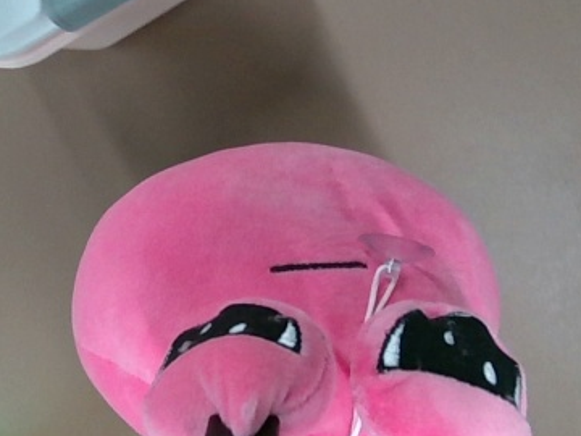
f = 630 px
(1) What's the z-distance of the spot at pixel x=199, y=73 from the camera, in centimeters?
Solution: about 54cm
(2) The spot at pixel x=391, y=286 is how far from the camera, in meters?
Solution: about 0.22m
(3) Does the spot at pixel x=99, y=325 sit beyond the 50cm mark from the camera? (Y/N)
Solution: N
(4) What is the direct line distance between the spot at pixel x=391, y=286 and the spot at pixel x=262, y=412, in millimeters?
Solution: about 80mm
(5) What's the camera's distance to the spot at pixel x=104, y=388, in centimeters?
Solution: about 25cm
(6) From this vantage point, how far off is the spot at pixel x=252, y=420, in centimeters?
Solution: about 15cm
